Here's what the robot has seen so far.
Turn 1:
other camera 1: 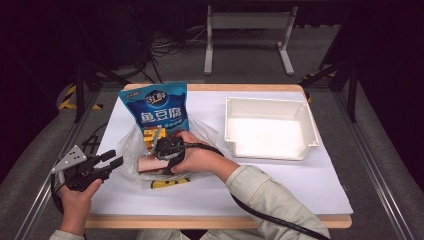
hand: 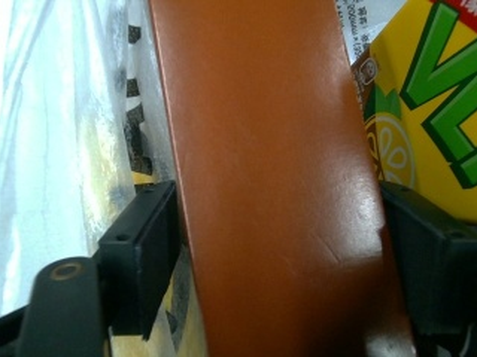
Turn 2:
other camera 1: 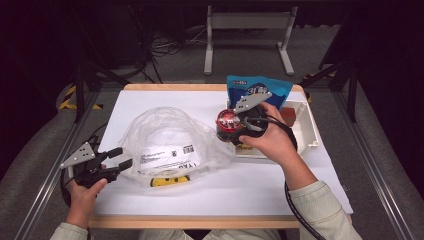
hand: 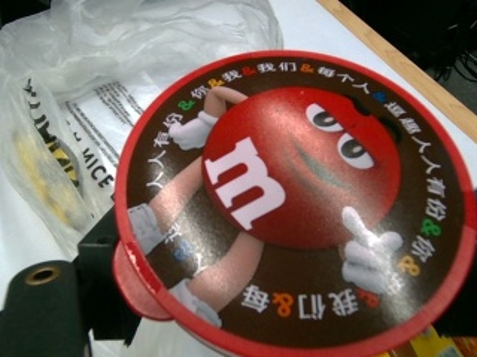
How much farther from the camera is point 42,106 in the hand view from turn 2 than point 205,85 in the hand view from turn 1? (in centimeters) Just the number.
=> 20.6
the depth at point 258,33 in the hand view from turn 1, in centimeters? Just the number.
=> 8.2
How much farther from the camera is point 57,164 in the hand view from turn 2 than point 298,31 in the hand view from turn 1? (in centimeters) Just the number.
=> 16.5
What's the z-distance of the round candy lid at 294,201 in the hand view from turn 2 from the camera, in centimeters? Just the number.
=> 7.0
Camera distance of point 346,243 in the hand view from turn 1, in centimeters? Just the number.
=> 7.7
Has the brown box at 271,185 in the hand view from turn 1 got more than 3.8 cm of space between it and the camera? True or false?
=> True.
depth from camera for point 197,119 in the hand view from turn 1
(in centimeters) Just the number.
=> 7.9
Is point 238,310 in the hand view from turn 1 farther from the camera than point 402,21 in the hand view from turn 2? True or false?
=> False.
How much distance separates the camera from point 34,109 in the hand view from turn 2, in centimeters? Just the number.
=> 28.5
